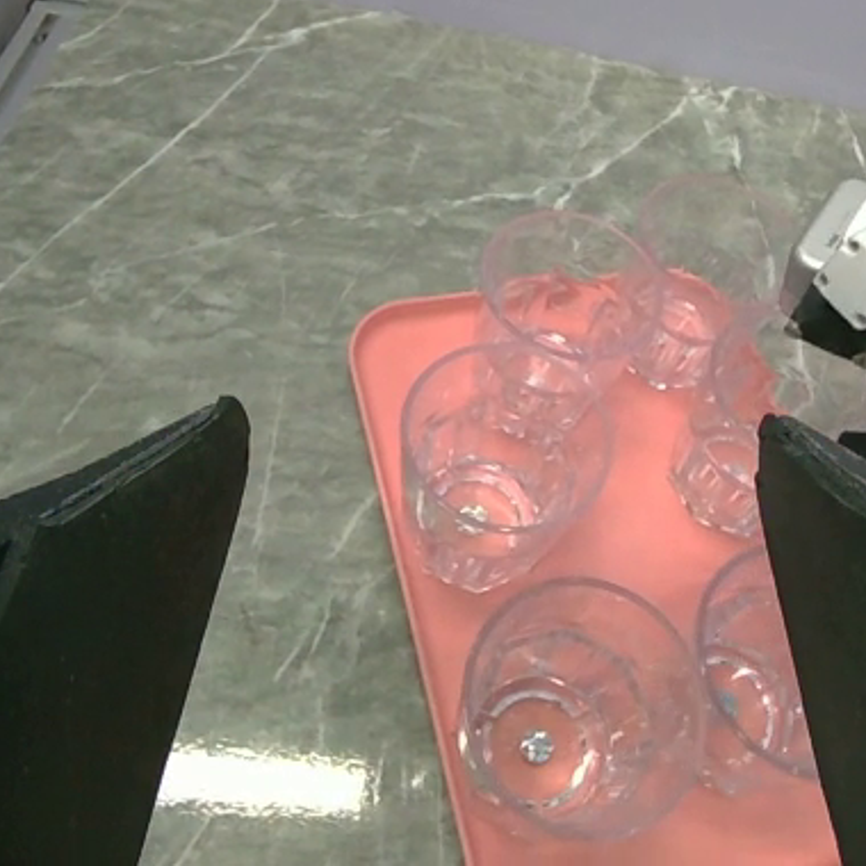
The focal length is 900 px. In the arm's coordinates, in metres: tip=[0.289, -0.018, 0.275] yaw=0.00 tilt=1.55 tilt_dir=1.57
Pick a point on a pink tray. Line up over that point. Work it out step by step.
Pink tray: pixel (636, 541)
Spot straight below the gripper: (380, 768)
Offset right in the image ≈ 0.110 m
Offset up in the image ≈ 0.107 m
Image right, in the arm's axes = (cos(yaw), sin(yaw)) = (cos(0.00), sin(0.00)) = (1.000, 0.000)
Image up, in the arm's axes = (-sin(yaw), cos(yaw)) = (0.000, 1.000)
Move = offset right × image right + offset up × image up = 0.110 × (1.000, 0.000) + 0.107 × (0.000, 1.000) = (0.110, 0.107) m
Goal = tip + move = (0.289, -0.018) + (0.110, 0.107) = (0.399, 0.089) m
Length of the move = √(0.110² + 0.107²) = 0.153 m
Lined up to begin with (within 0.02 m)? 0.153 ≥ 0.02, so no
